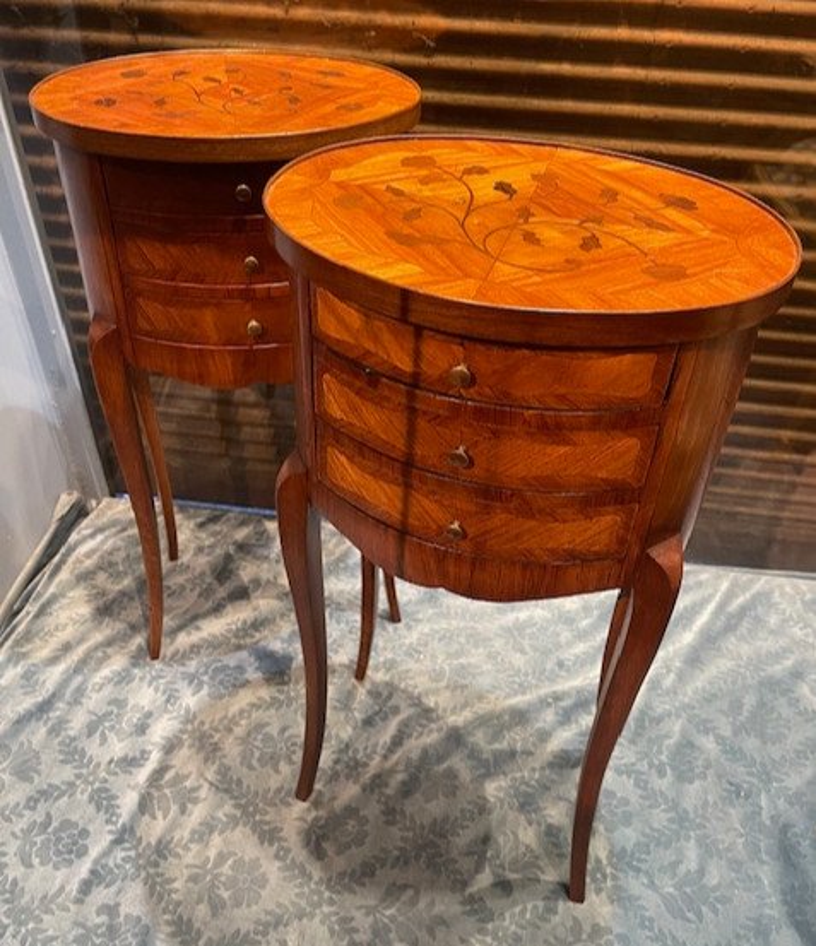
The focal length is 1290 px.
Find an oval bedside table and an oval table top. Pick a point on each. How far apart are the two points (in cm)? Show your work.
Oval bedside table: at (515, 384), depth ≈ 107.4 cm
Oval table top: at (531, 238), depth ≈ 115.0 cm
Difference across the image ≈ 13.7 cm
Depth difference = 115.0 − 107.4 = 7.6 cm
Distance = √(difference across the image² + depth difference²) = √(13.7² + 7.6²) = 15.7 cm
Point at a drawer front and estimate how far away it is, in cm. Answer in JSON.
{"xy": [493, 365], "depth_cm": 106.8}
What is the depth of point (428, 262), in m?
1.098
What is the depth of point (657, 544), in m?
1.181
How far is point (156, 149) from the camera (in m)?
1.289
